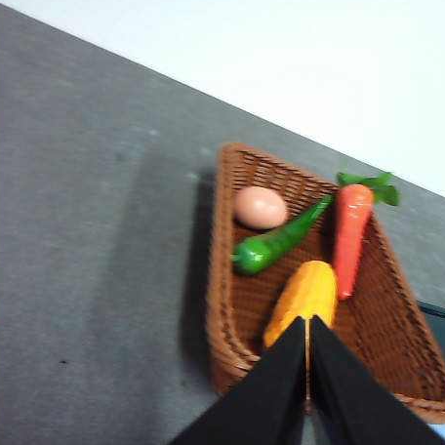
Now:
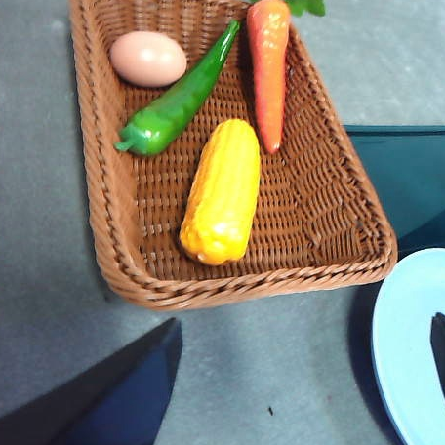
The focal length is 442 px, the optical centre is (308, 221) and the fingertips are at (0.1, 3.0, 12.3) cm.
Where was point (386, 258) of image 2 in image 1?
out of view
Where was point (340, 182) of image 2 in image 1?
[403, 332]
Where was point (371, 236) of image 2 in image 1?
[433, 384]
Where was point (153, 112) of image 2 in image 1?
[260, 240]
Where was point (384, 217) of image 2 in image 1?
out of view
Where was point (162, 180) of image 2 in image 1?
[249, 296]
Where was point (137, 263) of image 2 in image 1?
[238, 338]
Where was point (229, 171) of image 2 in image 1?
[313, 293]
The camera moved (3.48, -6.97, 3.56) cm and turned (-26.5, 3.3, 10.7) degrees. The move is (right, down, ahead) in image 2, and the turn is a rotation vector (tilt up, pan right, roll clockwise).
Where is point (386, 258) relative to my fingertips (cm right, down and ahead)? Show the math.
In image 1: out of view, so can't triangulate
Depth ≈ 31.0 cm
Right of the camera = (x - centre x) · depth / focal length = (386 - 308) · 31.0 / 442 = 5.5 cm
Down from the camera = (y - centre y) · depth / focal length = (258 - 221) · 31.0 / 442 = 2.6 cm
From the fingertips = (right, down, depth) - fingertips = (5.5, 2.6, 31.0) - (0.1, 3.0, 12.3) = (5.4, -0.4, 18.7) cm
Between the fingers? no
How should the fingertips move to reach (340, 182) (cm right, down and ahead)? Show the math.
In image 1: (403, 332)
Lens distortion: small
Corrected for the turn = (403, 332) rotated by (26.5, -3.3, -10.7) degrees = (376, 108)
Shift in y = 108 - 182 = -74 px
Pixels from centre = 108 - 221 = -113 px
Depth = (focal length · move down - pixels from centre · move ahead) / shift = (442 · (-6.97) - (-113) · 3.56) / (-74) = (-3080.74 - (-402.28)) / (-74) = -2678.46 / (-74) = 36.2 cm
Right of the camera = (x - centre x) · depth / focal length = (340 - 308) · 36.2 / 442 = 2.6 cm
Down from the camera = (y - centre y) · depth / focal length = (182 - 221) · 36.2 / 442 = -3.2 cm
From the fingertips = (right, down, depth) - fingertips = (2.6, -3.2, 36.2) - (0.1, 3.0, 12.3) = (2.5, -6.2, 23.9) cm
Between the fingers? no
